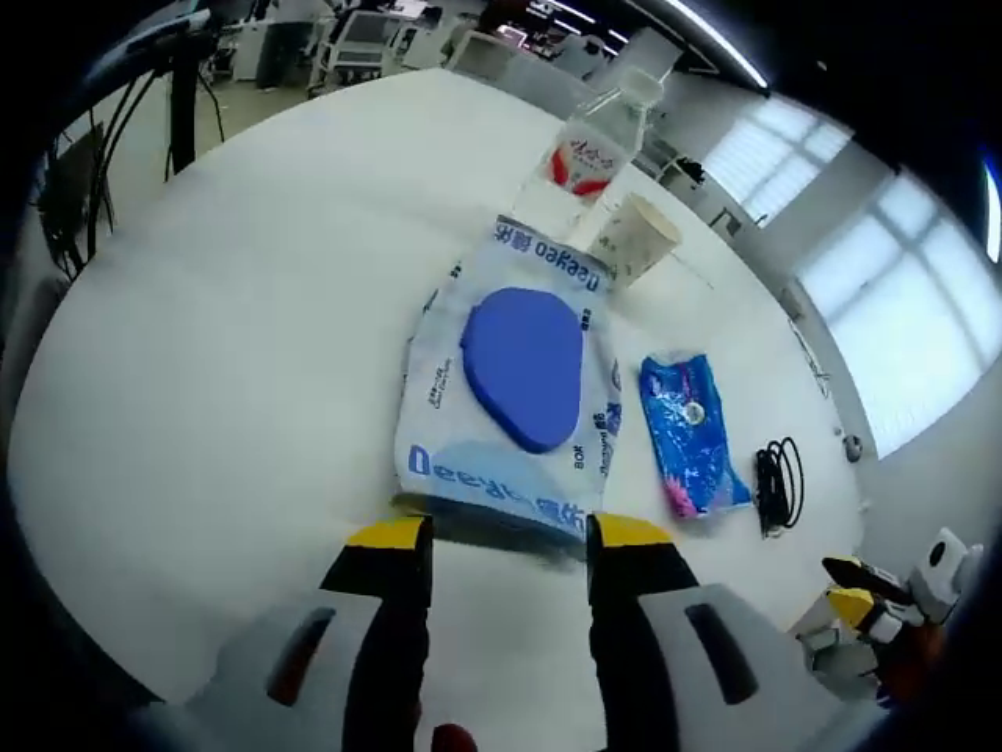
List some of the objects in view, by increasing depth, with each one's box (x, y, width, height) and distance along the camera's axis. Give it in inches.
- white plastic package: [395, 216, 227, 334], 5.0 in
- clear plastic bottle: [512, 67, 150, 174], 6.9 in
- blue plastic object: [460, 287, 122, 167], 7.2 in
- paper cup: [587, 193, 94, 97], 9.2 in
- blue tissue pack: [639, 354, 113, 165], 9.4 in

